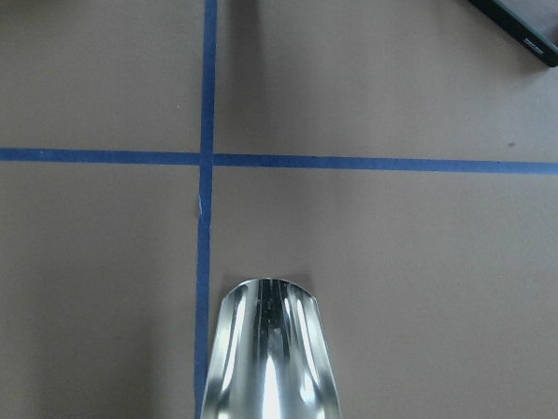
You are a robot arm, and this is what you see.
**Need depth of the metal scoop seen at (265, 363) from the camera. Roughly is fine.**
13in

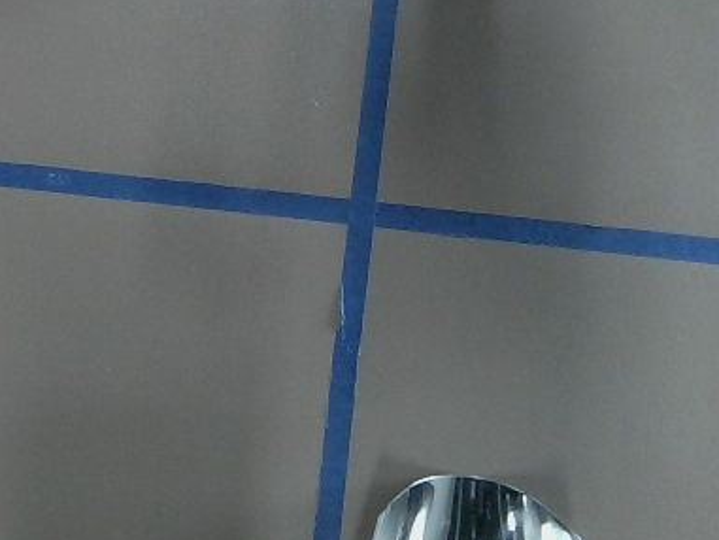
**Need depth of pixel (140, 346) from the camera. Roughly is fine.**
13in

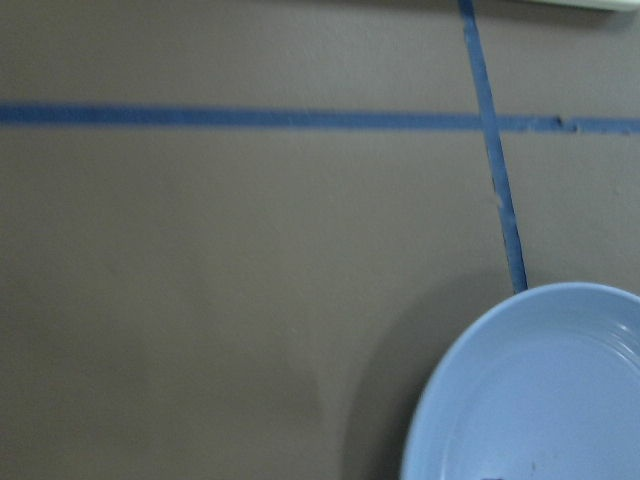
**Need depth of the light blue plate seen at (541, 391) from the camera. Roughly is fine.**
9in

